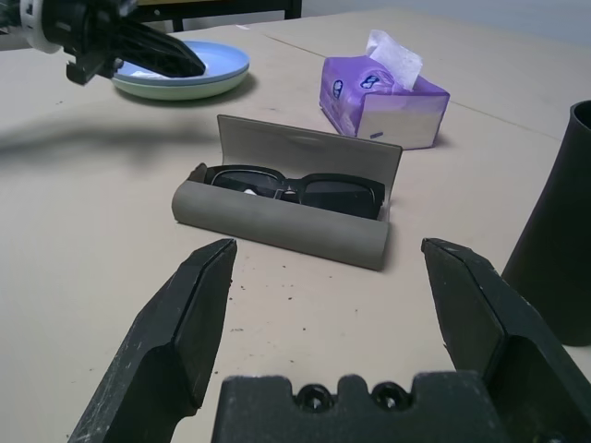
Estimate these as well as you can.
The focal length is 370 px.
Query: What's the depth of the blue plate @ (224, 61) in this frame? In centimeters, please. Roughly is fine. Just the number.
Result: 53
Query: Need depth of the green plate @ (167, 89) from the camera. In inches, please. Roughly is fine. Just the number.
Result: 17
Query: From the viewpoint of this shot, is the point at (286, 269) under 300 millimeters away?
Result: yes
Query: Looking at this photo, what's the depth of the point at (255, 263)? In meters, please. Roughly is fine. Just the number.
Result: 0.24
